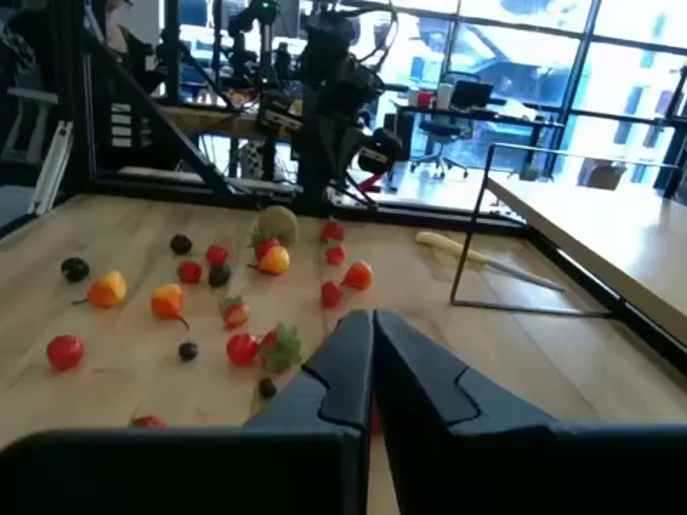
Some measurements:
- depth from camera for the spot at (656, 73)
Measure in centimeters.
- The spot at (656, 73) appears at a camera distance of 383.6 cm.
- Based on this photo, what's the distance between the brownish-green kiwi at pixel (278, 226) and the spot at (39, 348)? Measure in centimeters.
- As the crow flies, the brownish-green kiwi at pixel (278, 226) to the spot at (39, 348) is 31.4 cm.
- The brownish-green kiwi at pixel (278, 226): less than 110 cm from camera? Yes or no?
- yes
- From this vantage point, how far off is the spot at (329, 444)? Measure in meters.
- The distance from the camera to the spot at (329, 444) is 0.035 m.
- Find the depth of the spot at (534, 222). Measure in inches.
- From the viewpoint of this photo, the spot at (534, 222) is 14.4 in away.
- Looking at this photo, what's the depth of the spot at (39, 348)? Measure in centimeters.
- The range from the camera to the spot at (39, 348) is 36.0 cm.
